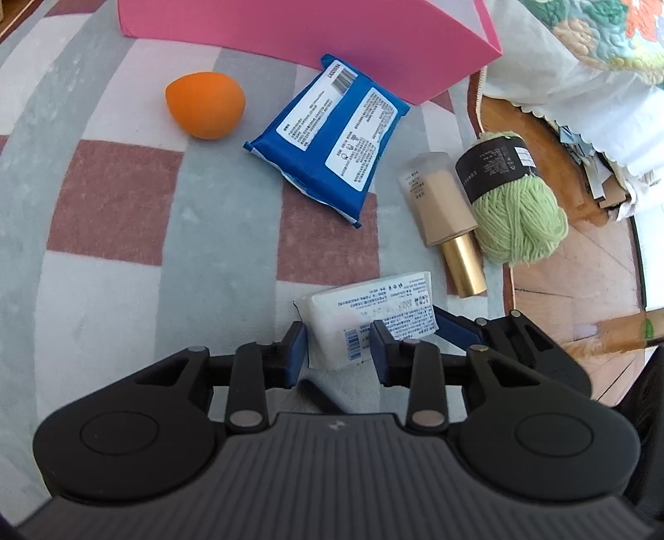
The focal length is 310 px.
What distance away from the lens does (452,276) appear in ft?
0.757

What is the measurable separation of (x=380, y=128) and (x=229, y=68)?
0.123 m

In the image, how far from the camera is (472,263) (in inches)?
8.66

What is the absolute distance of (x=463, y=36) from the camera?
0.170m

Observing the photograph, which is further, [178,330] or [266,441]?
[178,330]

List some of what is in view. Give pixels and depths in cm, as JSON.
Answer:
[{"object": "orange sponge", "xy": [206, 104], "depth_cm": 14.6}, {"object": "blue wipes pack", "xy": [332, 133], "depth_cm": 19.7}, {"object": "gold cap", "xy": [463, 266], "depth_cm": 22.1}, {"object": "white tissue pack", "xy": [369, 307], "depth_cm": 14.5}, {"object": "green yarn ball", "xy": [515, 207], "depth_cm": 21.5}, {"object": "checked rug", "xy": [124, 249], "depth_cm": 13.8}]

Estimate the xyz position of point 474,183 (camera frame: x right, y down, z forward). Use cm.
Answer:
(12.1, -6.9, 24.3)

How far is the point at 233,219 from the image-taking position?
0.561 ft

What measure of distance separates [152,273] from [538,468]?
0.172 m

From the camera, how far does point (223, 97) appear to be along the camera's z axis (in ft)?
0.488

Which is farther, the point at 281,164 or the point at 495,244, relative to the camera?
the point at 495,244

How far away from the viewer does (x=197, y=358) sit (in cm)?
8.6

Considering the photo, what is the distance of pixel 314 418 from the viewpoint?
6.3 cm

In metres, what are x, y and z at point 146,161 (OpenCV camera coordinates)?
(-0.109, -0.059, 0.152)

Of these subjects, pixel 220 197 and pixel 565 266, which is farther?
pixel 565 266

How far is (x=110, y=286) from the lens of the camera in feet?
0.427

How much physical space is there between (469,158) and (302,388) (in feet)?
0.737

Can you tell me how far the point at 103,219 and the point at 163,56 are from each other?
13.3 centimetres
